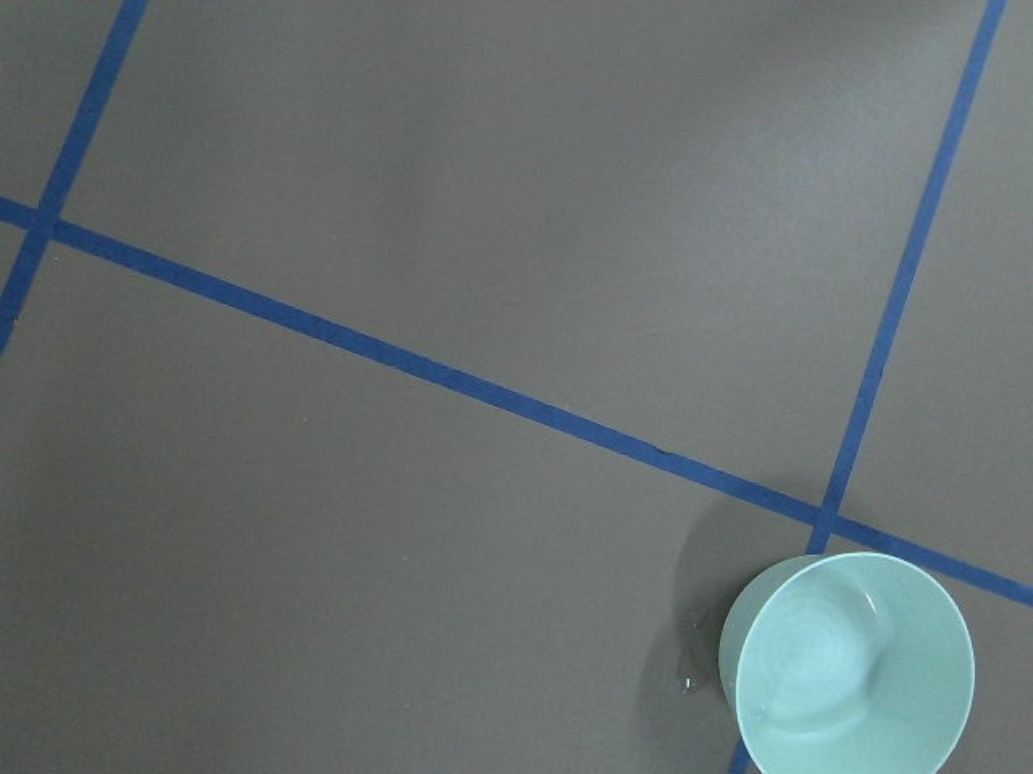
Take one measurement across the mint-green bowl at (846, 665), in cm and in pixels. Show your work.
Actual size ≈ 13.3 cm
Opposite edges: (717, 662), (975, 662)
Size in pixels = 975 - 717 = 258 px
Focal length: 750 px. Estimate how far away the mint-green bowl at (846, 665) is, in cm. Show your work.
Distance = focal length × actual size / size in pixels = 750 × 13.3 / 258 = 38.7 cm
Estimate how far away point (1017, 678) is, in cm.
39.4
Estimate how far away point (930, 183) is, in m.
0.393
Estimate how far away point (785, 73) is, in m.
0.384
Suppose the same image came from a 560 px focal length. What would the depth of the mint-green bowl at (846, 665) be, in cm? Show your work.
Distance = focal length × actual size / size in pixels = 560 × 13.3 / 258 = 28.9 cm
